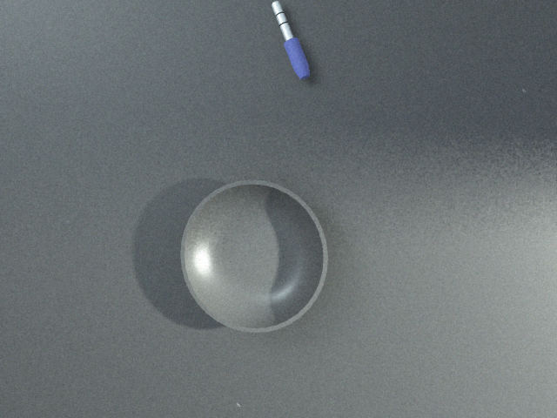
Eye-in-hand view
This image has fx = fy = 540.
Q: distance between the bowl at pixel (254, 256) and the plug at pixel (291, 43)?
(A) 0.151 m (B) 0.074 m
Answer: (A)
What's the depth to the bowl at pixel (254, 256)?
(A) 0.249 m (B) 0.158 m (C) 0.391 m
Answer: (C)
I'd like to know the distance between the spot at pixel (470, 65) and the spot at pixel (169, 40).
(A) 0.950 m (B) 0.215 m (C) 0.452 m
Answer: (B)
